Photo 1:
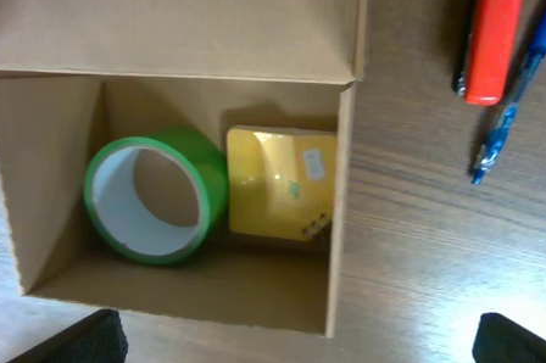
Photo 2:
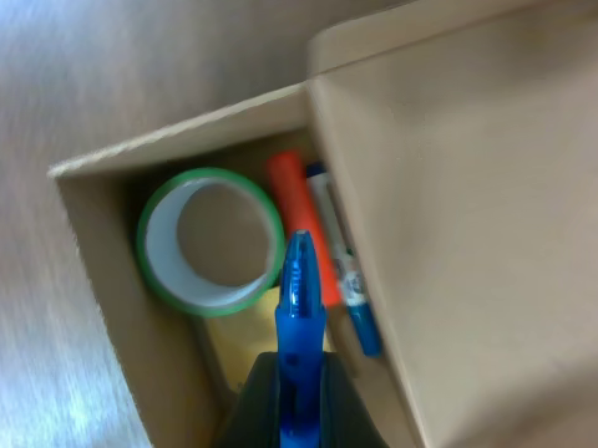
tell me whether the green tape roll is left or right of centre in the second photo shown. Left
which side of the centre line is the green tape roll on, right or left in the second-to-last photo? Left
